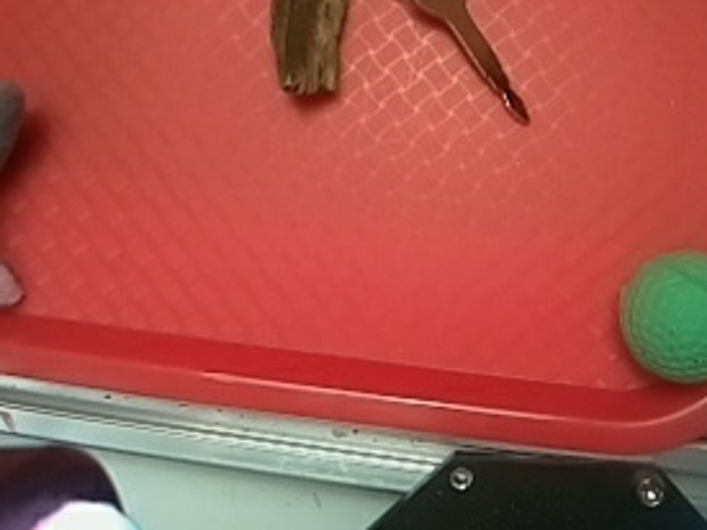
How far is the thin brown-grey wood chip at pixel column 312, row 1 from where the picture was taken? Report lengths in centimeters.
27.4
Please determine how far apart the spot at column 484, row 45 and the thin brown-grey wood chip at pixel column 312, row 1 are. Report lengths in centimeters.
5.9
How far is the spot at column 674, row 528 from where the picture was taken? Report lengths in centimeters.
25.1
